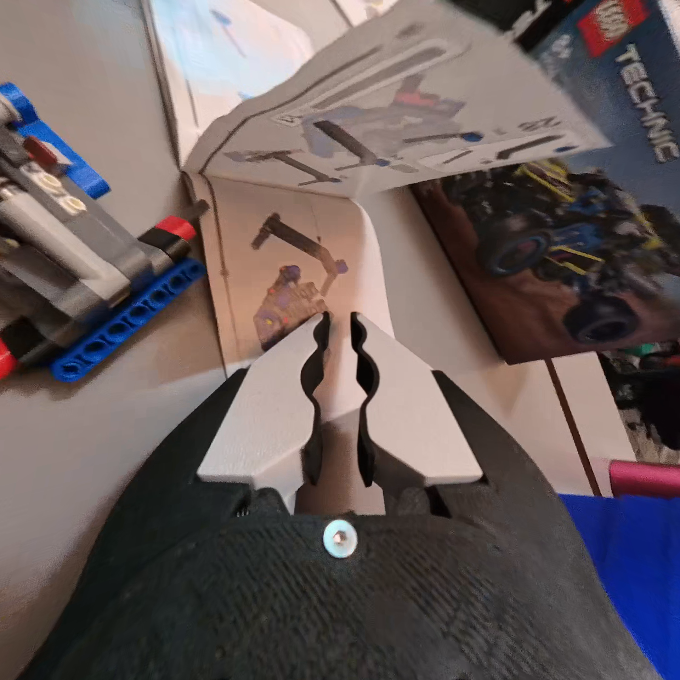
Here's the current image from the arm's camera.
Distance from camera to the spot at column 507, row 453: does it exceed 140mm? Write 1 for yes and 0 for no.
0
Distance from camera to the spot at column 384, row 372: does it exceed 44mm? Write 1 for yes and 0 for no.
1
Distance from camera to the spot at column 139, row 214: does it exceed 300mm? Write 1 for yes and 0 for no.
0
